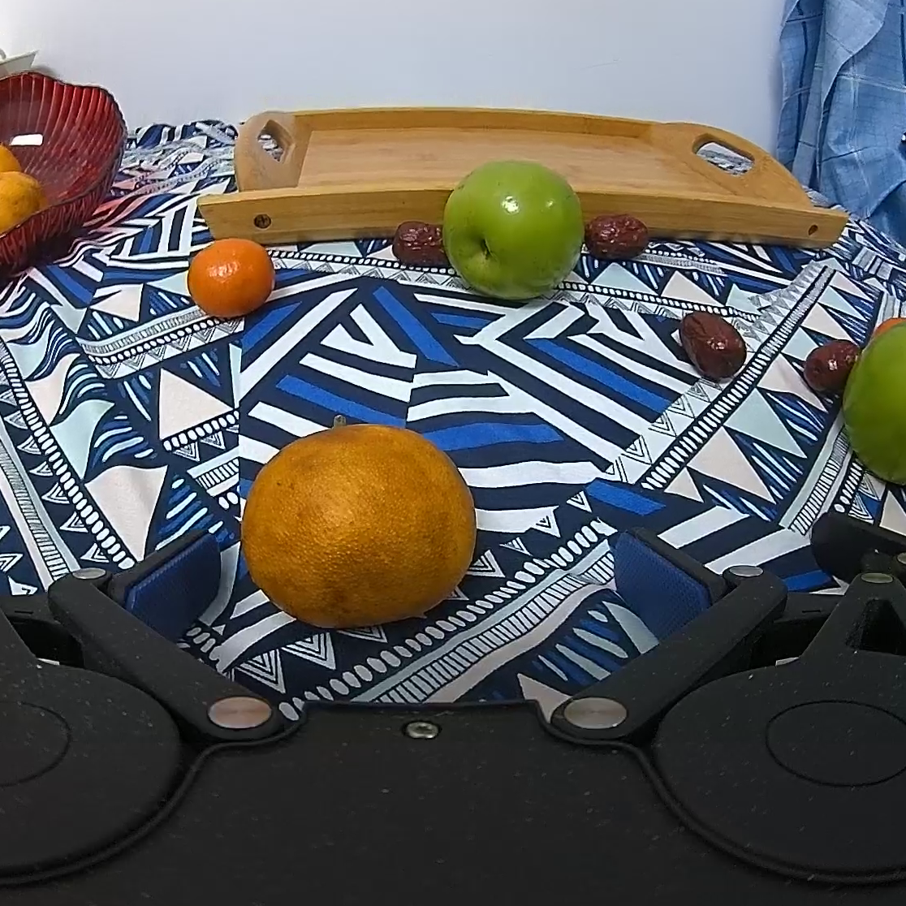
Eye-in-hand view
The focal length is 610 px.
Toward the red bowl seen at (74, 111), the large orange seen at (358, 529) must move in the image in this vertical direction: up.
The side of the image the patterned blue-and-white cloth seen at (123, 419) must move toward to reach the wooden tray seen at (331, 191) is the right.
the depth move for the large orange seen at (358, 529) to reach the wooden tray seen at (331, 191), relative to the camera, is farther
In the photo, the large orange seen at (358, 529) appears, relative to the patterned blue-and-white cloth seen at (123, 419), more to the right.
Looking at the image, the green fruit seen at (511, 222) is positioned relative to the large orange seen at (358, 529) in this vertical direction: up.
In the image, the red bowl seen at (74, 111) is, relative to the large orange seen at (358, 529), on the left.
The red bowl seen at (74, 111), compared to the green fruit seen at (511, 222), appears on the left side in the image.
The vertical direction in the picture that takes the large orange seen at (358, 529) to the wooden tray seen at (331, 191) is up.
